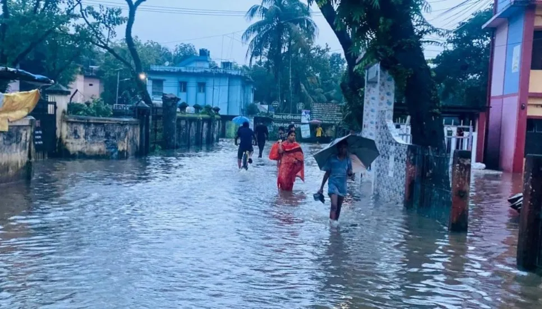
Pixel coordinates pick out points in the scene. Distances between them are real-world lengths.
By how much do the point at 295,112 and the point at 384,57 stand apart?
1801 inches

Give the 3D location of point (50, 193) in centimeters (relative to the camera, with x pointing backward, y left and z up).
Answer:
(-1402, 500, -89)

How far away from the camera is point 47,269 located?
292 inches

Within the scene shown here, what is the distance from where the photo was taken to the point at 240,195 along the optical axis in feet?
49.4

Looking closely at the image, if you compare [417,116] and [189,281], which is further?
[417,116]

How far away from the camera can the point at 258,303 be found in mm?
6395

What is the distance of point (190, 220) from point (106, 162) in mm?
12701

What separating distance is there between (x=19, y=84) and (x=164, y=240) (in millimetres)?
32885

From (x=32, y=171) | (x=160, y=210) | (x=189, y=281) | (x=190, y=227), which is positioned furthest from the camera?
(x=32, y=171)

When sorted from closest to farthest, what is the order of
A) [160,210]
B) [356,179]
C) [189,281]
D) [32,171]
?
[189,281]
[160,210]
[32,171]
[356,179]

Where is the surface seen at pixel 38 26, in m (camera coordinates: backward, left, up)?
(-29.52, 11.06, 6.13)

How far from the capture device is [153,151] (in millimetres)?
29812

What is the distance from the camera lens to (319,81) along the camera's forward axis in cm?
6106

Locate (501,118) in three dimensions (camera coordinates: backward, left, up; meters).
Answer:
(-27.44, -10.23, 1.62)

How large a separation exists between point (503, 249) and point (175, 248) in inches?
195

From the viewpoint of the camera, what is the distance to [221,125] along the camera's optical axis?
57.6 metres

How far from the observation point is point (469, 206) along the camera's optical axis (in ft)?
48.4

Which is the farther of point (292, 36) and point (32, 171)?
point (292, 36)

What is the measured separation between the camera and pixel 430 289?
23.2 ft

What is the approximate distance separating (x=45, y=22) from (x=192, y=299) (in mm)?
26464

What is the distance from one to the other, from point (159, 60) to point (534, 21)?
193 feet

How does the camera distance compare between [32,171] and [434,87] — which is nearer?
[434,87]

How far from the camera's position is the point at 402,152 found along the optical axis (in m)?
13.3
